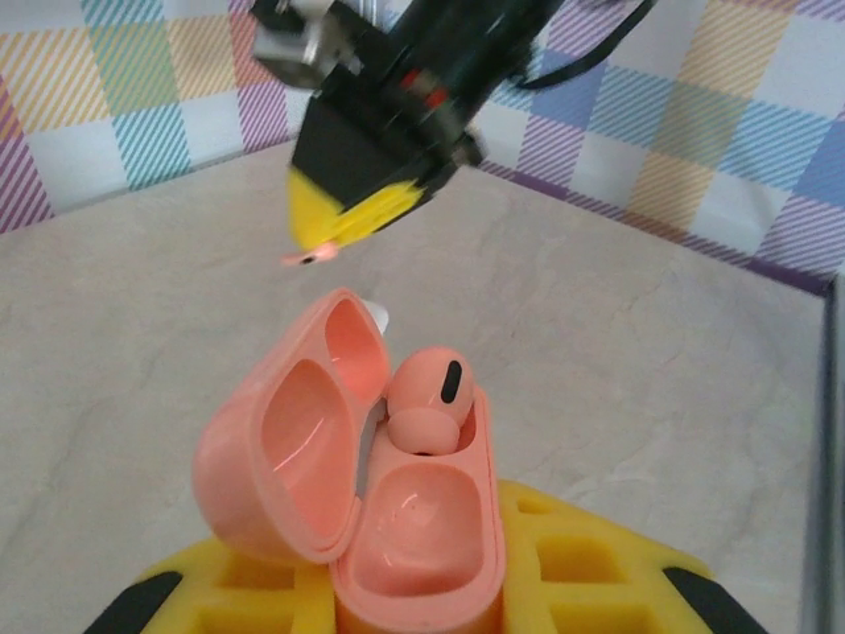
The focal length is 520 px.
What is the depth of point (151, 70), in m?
0.58
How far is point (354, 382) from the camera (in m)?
0.09
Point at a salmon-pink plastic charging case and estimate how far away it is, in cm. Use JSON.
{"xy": [304, 478], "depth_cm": 6.6}
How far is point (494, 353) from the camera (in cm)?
44.6
